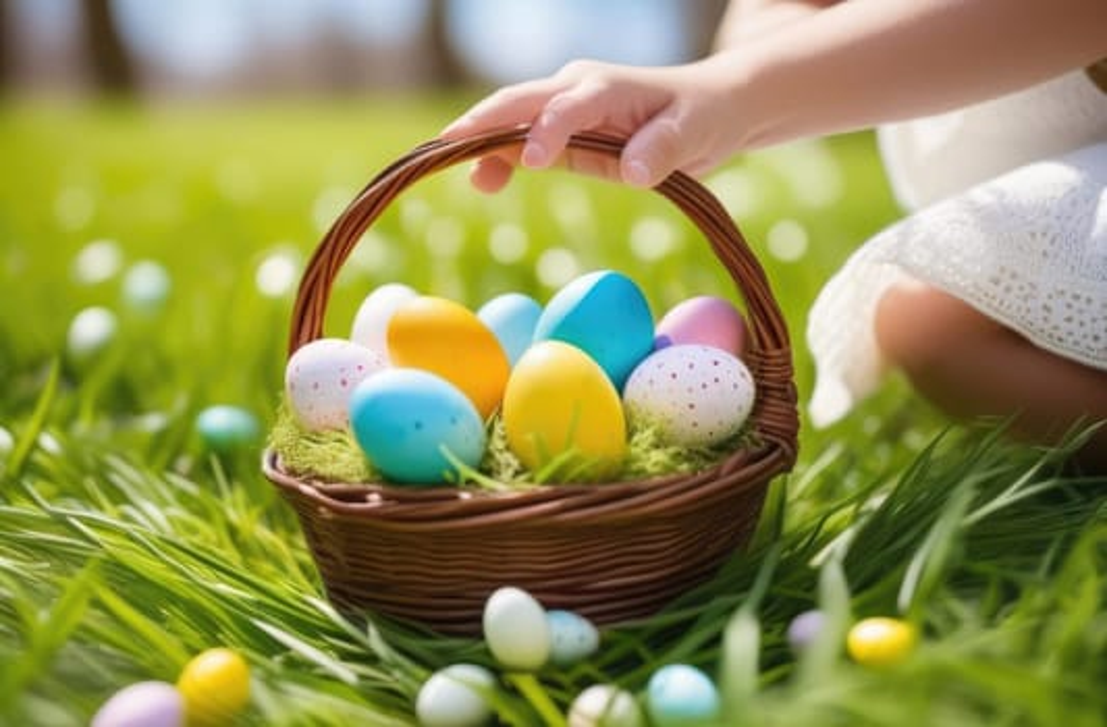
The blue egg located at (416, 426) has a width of 4.7 cm.
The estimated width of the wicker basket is 21.3 cm.
